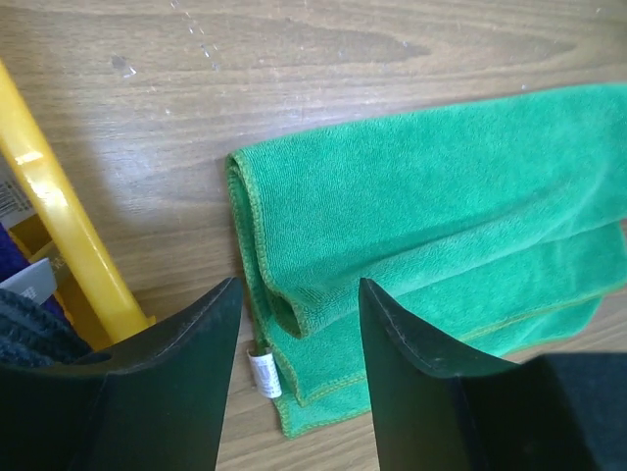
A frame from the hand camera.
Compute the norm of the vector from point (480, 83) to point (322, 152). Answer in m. 0.134
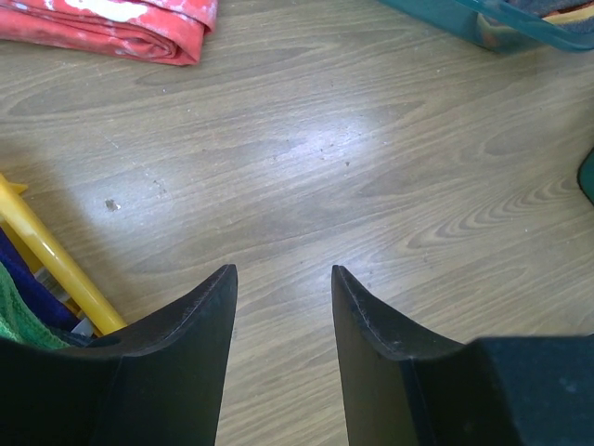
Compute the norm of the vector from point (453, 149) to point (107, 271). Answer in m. 0.353
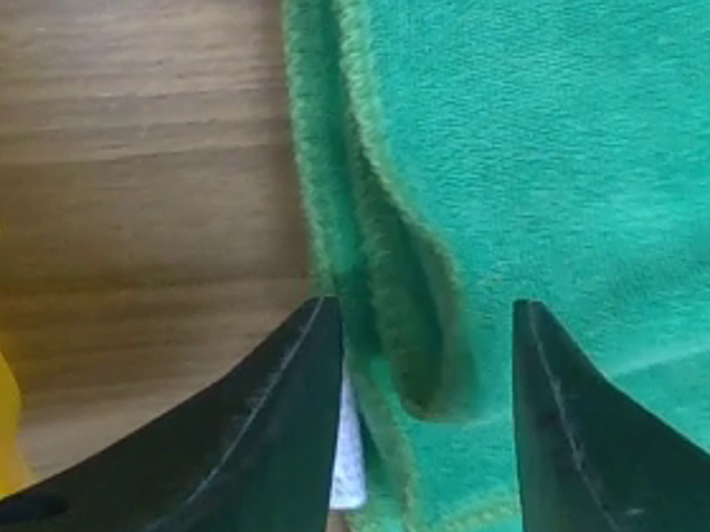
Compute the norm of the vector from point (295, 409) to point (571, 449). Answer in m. 0.034
